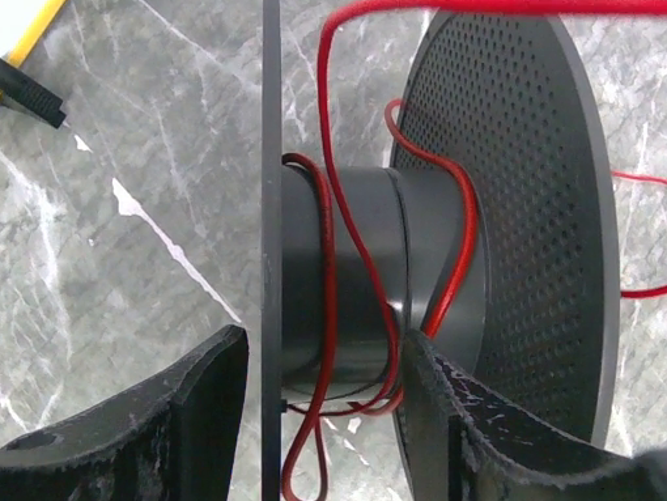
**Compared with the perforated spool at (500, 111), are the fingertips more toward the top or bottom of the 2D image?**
Bottom

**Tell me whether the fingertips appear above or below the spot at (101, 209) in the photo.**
Below

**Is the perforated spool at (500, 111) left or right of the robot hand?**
Right

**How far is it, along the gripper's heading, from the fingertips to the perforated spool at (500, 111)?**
About 5.7 centimeters

